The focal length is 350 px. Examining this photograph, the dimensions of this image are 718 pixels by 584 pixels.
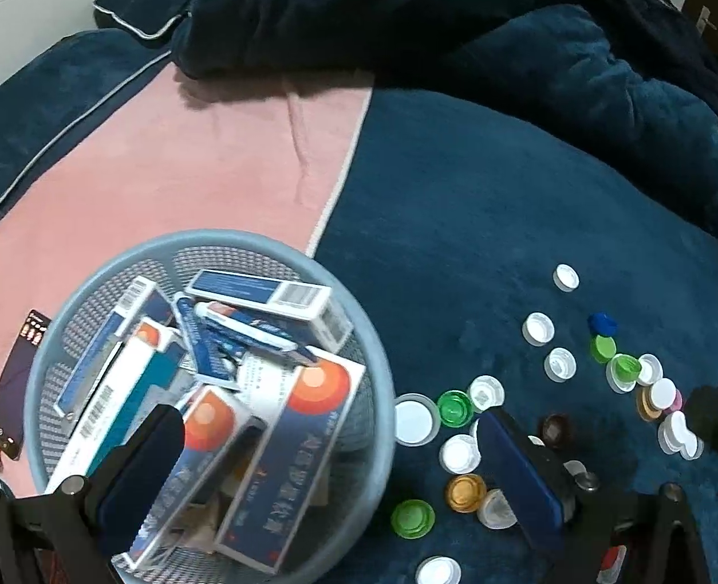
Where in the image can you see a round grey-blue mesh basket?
(107, 294)

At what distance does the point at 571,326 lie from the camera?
0.303 metres

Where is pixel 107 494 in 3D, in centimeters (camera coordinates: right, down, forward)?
(-5.6, 4.5, 5.4)

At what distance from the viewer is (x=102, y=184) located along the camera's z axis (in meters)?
0.359

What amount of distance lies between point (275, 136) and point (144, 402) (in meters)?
0.367

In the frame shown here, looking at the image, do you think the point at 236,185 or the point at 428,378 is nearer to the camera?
the point at 428,378

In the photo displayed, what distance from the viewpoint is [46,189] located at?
337mm

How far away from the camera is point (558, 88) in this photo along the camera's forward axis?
40.8 centimetres

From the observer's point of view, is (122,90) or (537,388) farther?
(122,90)

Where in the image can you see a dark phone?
(18, 385)

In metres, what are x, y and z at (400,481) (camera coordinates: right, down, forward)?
(0.032, 0.135, 0.226)

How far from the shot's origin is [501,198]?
0.386 metres

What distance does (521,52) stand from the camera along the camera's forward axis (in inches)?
15.53

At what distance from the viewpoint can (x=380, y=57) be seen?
44.2 cm

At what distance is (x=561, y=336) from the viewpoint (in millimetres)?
296

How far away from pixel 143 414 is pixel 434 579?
222 mm

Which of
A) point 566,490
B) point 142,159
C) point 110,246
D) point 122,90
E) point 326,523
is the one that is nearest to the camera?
point 566,490

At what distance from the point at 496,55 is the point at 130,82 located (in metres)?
0.635

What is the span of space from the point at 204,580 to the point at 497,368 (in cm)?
26.9

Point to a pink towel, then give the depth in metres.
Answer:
(198, 156), 0.394 metres
